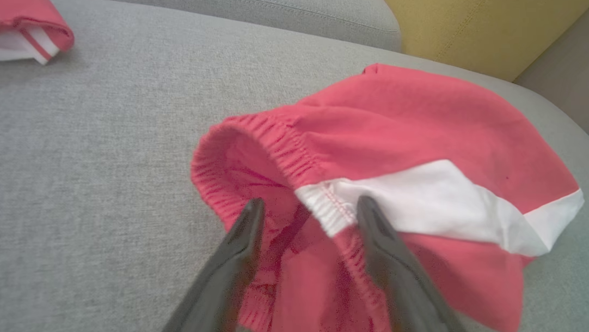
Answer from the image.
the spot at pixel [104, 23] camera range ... 0.218 m
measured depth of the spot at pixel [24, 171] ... 0.128 m
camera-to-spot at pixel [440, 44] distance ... 0.553 m
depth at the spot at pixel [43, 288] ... 0.103 m
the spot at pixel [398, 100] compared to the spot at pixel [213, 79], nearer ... the spot at pixel [398, 100]
